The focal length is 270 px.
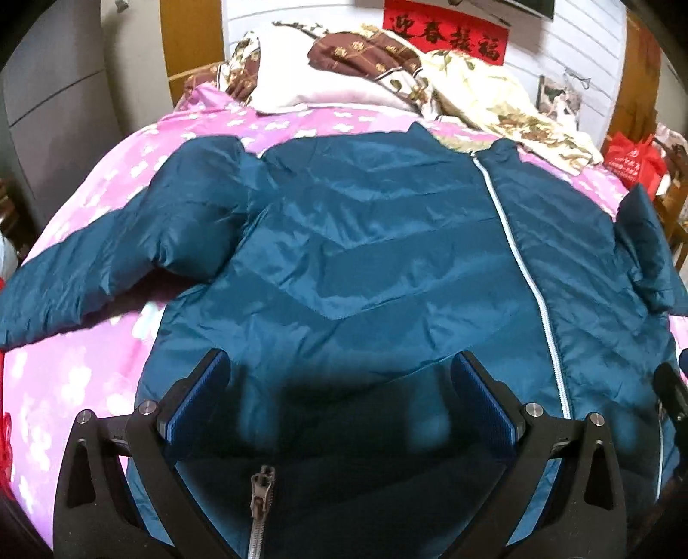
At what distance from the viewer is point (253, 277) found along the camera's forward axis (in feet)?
0.555

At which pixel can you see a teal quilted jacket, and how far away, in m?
[387,267], 0.182 m

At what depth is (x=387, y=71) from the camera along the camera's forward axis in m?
0.486

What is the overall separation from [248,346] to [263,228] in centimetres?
9.4

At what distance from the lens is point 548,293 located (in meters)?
0.171

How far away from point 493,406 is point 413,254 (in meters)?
0.134

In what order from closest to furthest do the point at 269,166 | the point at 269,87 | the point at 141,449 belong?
the point at 141,449
the point at 269,166
the point at 269,87

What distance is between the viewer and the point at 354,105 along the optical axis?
0.530 m

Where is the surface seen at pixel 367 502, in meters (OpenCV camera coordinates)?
(0.012, 0.100, 0.089)

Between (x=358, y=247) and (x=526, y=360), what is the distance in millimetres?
142

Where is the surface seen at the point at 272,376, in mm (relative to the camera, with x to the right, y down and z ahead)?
(-36, 50, 131)

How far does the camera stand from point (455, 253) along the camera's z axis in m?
0.193

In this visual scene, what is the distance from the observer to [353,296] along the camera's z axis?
0.540 ft

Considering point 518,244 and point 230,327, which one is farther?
point 518,244

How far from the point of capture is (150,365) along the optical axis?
12.3 centimetres

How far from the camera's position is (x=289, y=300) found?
161 mm

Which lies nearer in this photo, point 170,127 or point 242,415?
point 242,415

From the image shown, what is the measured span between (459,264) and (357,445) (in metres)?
0.145
